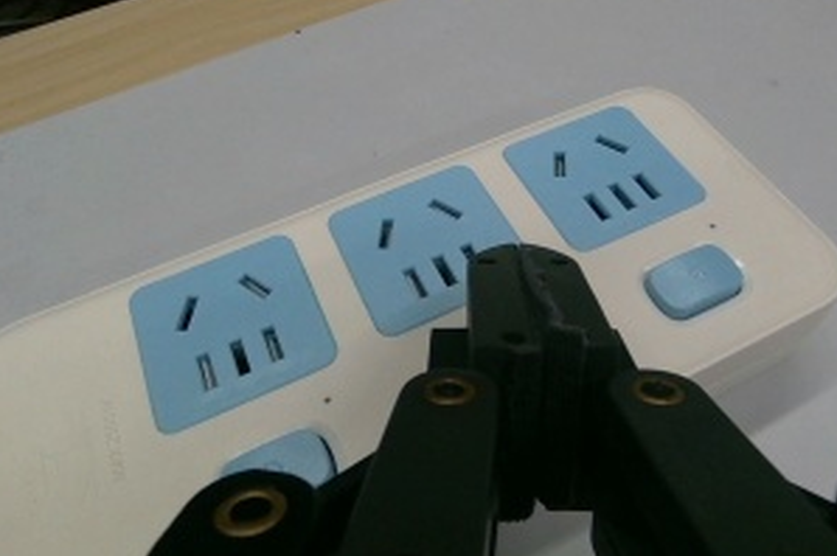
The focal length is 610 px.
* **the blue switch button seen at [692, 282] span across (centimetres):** 1.2
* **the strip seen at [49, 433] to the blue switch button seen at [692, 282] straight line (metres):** 0.120
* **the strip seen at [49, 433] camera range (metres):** 0.106
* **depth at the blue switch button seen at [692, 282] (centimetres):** 11.6
